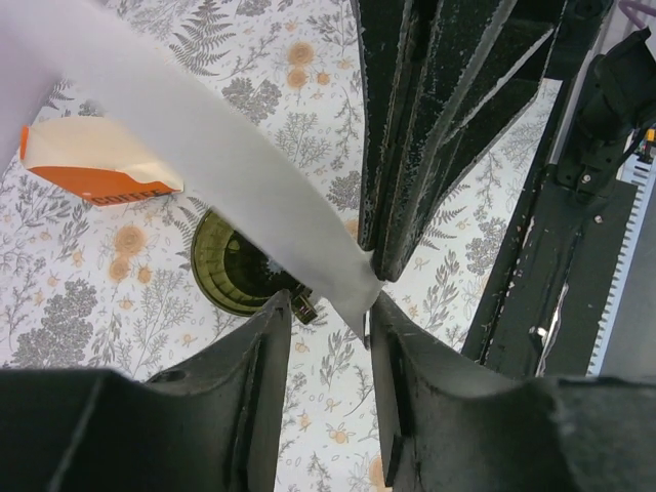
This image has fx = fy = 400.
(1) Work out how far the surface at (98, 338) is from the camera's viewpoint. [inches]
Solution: 21.0 in
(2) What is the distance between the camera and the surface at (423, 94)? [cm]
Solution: 8.7 cm
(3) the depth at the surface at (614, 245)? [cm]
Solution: 49.6 cm
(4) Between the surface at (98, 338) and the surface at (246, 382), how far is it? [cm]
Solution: 55.3 cm
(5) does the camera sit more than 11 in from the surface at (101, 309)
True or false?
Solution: True
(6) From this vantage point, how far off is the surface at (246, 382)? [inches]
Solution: 3.1 in
